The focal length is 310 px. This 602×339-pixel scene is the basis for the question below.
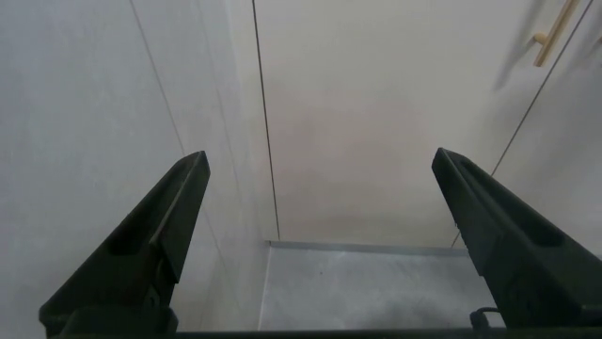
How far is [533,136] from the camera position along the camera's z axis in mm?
505

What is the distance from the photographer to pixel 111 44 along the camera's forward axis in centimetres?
17.3

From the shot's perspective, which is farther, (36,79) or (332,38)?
(332,38)

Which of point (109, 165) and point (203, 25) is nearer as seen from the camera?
point (109, 165)

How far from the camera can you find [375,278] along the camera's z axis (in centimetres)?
71.5

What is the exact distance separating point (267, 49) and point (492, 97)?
345mm

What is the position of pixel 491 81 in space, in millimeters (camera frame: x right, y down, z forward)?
(280, -133, 444)

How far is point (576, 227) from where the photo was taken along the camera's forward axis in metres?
0.638

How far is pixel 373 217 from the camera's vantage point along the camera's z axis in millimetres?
668

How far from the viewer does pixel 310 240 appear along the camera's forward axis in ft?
2.423

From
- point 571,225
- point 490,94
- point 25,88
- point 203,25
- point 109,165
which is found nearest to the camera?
point 25,88

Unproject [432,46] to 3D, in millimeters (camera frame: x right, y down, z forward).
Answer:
(179, -170, 412)

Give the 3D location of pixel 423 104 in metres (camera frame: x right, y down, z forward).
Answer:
(0.192, -0.105, 0.474)

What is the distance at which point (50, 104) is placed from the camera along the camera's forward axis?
0.440ft

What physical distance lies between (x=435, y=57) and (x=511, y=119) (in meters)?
0.179

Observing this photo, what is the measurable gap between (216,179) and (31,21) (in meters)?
0.254

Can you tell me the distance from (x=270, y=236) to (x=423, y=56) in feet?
1.628

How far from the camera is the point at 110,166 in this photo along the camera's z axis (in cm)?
17.5

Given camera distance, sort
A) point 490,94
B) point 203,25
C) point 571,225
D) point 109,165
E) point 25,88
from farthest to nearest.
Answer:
point 571,225 > point 490,94 > point 203,25 > point 109,165 > point 25,88

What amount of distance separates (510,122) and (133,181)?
542mm

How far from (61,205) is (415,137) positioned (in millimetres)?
490

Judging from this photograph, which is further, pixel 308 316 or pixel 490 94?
pixel 308 316

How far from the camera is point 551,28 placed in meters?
0.393
